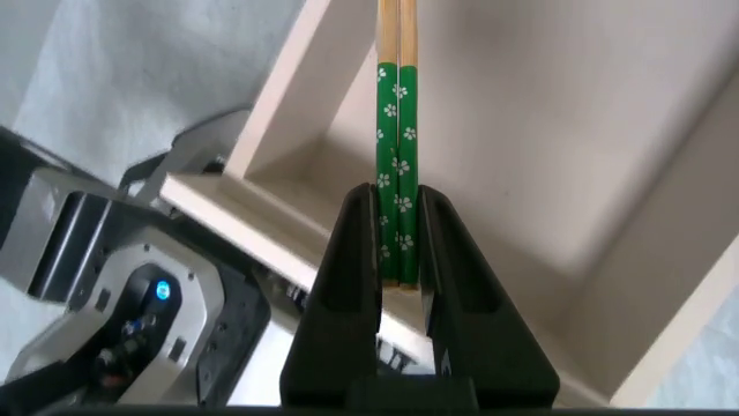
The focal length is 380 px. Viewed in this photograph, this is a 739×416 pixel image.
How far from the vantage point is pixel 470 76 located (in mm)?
404

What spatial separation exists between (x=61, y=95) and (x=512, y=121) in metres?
1.09

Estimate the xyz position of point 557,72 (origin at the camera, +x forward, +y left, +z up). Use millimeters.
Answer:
(390, -195, 139)

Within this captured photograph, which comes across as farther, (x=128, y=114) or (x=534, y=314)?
(x=128, y=114)

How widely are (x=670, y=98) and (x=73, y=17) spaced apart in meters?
1.18

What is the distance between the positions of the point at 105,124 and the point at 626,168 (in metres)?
1.08

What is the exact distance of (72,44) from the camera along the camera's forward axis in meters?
0.91

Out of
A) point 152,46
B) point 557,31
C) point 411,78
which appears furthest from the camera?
point 152,46

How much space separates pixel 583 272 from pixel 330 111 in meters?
0.32

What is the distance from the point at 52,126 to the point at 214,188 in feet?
3.25

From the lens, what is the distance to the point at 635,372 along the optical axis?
0.26 m

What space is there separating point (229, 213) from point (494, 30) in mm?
323

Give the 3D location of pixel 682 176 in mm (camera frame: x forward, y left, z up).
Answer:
(321, -269, 26)

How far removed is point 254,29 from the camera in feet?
2.61

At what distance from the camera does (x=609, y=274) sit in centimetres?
35.7

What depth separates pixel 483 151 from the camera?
1.341 feet

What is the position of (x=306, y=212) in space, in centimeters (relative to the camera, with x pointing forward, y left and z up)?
(33.9, 5.5, -0.5)

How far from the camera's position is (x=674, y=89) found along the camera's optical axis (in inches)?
14.61

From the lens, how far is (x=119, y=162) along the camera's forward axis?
935 mm

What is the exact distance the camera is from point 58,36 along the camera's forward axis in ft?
3.00

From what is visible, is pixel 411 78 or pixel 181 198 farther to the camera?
pixel 181 198

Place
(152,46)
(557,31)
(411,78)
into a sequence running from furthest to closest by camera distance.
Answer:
(152,46)
(557,31)
(411,78)

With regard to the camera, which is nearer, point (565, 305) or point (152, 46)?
point (565, 305)
